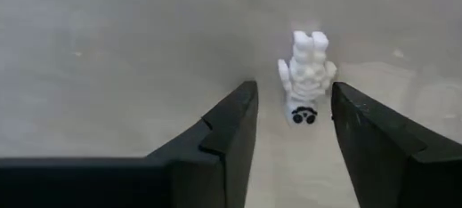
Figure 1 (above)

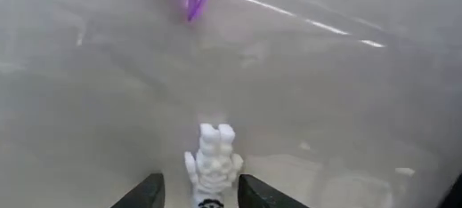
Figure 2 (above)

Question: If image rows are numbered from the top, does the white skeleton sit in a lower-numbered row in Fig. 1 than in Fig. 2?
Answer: Yes

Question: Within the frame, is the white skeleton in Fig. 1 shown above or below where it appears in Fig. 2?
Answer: Above

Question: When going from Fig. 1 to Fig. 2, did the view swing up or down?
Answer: Up

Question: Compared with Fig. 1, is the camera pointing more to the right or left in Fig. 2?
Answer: Right

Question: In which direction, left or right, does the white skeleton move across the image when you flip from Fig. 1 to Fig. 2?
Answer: Left

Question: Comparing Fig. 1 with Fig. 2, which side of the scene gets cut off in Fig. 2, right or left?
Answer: Left

